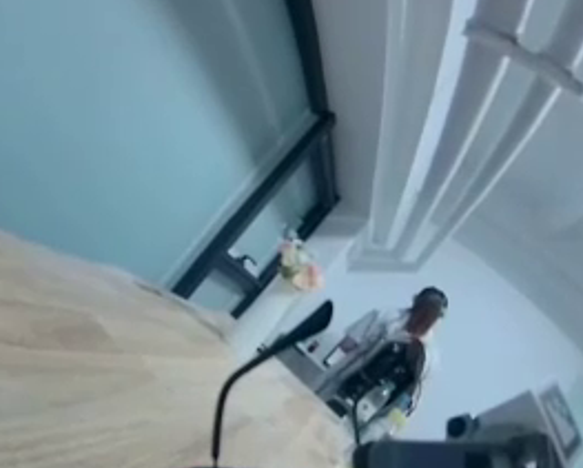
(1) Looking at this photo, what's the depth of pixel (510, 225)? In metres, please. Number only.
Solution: 3.717
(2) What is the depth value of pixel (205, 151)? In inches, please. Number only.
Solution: 52.1
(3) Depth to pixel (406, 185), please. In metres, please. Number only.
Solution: 2.388
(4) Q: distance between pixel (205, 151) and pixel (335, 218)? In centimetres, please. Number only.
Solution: 159.8
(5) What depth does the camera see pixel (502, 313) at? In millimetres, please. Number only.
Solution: 3375
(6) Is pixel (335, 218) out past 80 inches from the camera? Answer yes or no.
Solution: yes
